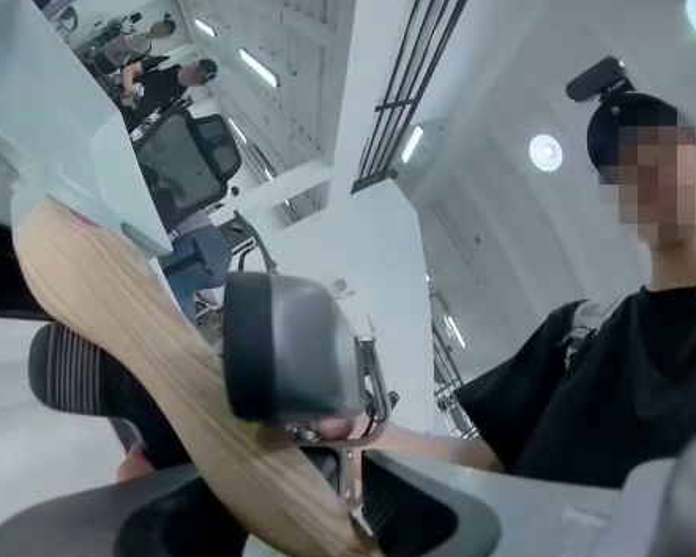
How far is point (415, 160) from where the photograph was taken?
5.73 m

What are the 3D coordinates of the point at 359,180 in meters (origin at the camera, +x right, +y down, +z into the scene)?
(0.217, -1.680, 4.127)

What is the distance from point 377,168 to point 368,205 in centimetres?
69.8

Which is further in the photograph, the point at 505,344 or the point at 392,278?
the point at 505,344

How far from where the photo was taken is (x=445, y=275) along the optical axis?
7.24 m

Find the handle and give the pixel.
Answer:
(187,412)

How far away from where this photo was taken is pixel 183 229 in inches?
48.42

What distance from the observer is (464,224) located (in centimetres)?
579.6

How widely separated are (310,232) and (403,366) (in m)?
2.54

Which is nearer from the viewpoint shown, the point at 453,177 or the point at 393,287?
the point at 393,287

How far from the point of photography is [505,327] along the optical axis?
19.201 feet

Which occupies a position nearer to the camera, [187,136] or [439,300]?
[187,136]

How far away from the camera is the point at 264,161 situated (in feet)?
20.35

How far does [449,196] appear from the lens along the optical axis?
19.019 feet

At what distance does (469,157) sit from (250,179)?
5239 millimetres

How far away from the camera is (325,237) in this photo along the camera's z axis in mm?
3784

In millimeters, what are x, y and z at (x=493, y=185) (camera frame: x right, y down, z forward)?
(2931, -1935, 4617)

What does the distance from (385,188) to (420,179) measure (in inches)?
71.17
